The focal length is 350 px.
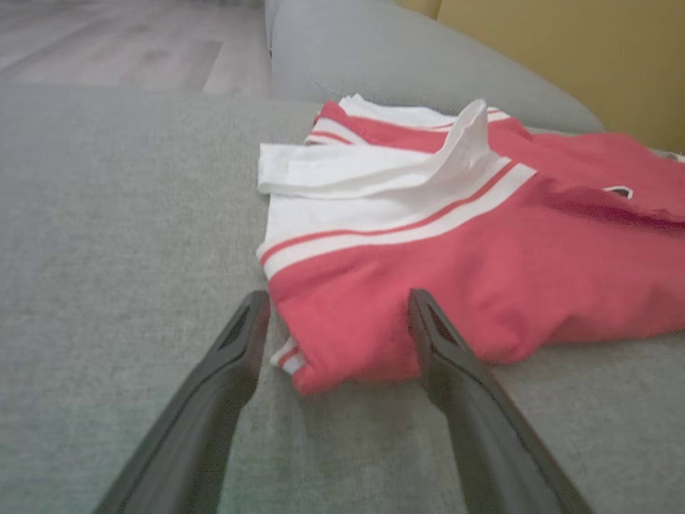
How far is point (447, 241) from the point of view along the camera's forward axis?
0.494 feet

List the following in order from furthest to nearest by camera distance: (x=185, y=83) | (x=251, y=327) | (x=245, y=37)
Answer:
(x=245, y=37)
(x=185, y=83)
(x=251, y=327)

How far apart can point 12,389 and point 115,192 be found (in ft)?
0.321

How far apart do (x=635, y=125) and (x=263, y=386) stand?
2.600 feet

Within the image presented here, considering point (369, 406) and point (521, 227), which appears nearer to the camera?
point (369, 406)

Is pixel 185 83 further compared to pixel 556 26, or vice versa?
pixel 185 83

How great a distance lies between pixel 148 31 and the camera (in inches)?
73.66

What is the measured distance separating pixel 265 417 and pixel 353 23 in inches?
34.61

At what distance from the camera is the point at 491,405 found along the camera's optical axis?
6.7 cm

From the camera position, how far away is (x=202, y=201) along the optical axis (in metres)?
0.165

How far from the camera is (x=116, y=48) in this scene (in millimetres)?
1564

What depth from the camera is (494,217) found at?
0.172 meters

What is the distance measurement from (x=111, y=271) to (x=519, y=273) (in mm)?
159

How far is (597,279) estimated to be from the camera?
0.148 meters

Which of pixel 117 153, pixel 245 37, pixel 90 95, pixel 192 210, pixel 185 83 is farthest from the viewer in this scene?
pixel 245 37

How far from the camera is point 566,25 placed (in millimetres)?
762

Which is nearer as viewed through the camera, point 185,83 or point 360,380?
point 360,380

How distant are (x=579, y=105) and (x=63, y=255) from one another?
31.71 inches

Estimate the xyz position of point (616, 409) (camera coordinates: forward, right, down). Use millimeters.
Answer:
(120, 98, 54)

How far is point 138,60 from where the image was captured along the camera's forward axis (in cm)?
148.6

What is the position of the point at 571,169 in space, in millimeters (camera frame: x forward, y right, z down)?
(249, 163, -62)

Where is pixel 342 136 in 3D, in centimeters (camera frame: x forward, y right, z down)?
(20.7, 0.0, -7.0)

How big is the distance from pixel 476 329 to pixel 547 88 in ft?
2.394
